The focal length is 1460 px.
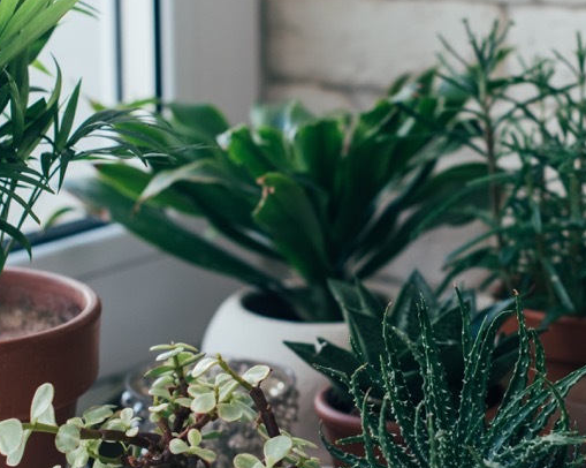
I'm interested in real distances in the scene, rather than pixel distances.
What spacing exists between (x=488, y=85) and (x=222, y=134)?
0.21m

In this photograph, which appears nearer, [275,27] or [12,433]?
[12,433]

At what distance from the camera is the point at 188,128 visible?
113 cm

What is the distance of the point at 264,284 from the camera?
1.15 m

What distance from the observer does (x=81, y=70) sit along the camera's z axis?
126 cm

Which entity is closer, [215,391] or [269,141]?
[215,391]

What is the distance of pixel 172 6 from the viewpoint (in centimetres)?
129

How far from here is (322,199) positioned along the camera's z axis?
1.08 metres

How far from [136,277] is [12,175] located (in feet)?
1.62

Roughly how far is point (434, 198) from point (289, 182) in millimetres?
186

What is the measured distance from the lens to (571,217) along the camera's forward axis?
1038mm

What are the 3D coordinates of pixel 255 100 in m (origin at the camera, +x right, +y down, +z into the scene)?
(-0.04, -0.13, 1.40)

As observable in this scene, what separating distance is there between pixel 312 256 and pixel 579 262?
0.20 metres

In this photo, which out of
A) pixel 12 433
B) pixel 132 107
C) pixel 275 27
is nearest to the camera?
pixel 12 433

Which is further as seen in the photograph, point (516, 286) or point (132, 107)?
point (516, 286)

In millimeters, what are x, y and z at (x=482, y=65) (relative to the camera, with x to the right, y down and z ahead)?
(137, -122, 1054)

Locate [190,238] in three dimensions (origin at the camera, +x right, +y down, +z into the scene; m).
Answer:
(-0.08, 0.00, 1.15)

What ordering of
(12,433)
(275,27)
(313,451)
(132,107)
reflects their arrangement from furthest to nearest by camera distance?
(275,27) > (313,451) > (132,107) > (12,433)

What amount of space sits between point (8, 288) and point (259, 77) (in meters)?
0.51

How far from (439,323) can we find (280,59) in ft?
1.84

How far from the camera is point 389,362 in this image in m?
0.80

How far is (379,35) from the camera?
133 centimetres

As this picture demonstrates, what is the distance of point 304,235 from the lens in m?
1.08
